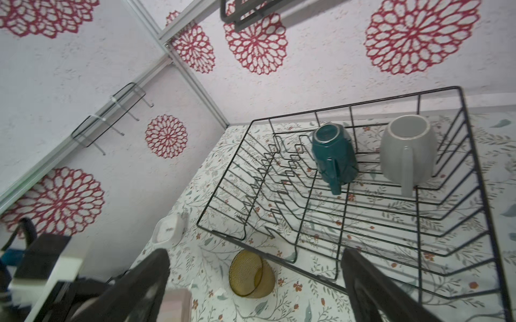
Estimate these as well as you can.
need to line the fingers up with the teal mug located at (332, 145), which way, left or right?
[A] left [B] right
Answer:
B
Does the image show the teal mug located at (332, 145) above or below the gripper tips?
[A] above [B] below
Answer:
A
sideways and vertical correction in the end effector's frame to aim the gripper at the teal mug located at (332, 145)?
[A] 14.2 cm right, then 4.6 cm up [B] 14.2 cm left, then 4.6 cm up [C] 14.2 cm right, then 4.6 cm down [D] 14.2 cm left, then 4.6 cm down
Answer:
C
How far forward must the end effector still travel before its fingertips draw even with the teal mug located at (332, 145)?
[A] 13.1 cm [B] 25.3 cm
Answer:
B
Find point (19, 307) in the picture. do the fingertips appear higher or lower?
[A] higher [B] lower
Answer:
A
